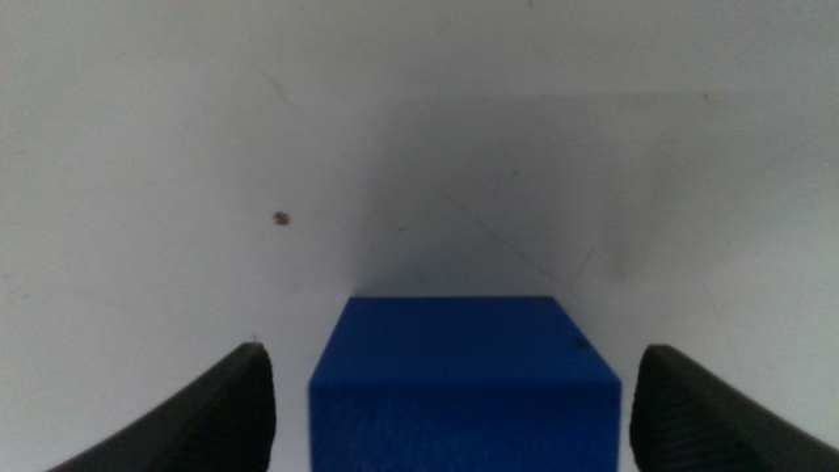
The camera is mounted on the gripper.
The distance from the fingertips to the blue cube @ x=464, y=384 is 10 millimeters.
